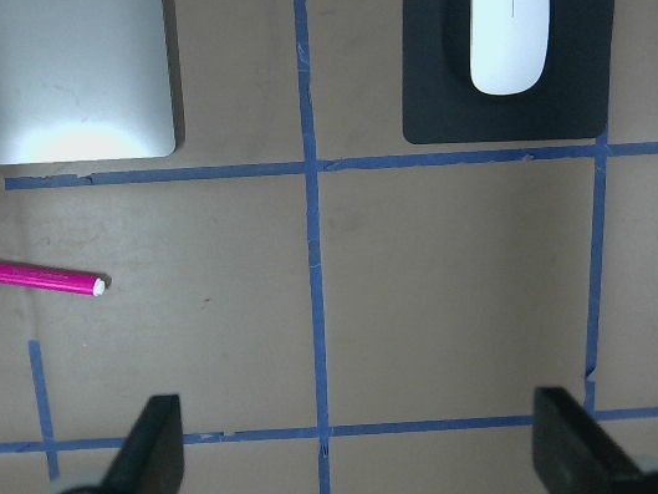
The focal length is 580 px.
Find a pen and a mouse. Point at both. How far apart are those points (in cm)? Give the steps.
Pen: pixel (24, 276), depth ≈ 46.7 cm
Mouse: pixel (508, 18), depth ≈ 42.2 cm
Offset across the image ≈ 42.4 cm
Depth offset = 46.7 − 42.2 = 4.5 cm
Total distance = √(offset across the image² + depth offset²) = √(42.4² + 4.5²) = 42.6 cm
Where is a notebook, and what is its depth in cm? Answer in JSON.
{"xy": [36, 35], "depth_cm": 43.6}
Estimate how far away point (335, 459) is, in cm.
51.8
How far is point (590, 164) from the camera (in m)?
0.468
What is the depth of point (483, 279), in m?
0.486
